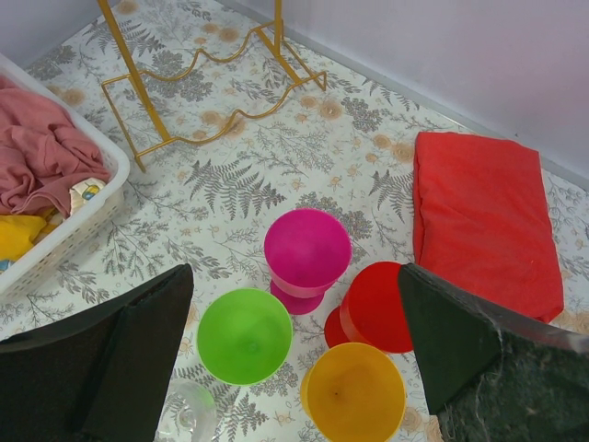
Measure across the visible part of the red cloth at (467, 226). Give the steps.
Actual size ≈ 20.4 cm
Edges: (413, 226), (551, 226)
Size in the image = 551 - 413 = 138 px
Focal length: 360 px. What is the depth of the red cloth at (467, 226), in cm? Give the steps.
Distance = focal length * actual size / size in the image = 360 * 20.4 / 138 = 53.2 cm
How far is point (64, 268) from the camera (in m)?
0.491
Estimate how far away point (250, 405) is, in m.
0.437
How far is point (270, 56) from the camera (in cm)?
67.5
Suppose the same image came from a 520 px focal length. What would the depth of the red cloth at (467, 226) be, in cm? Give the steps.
Distance = focal length * actual size / size in the image = 520 * 20.4 / 138 = 76.9 cm
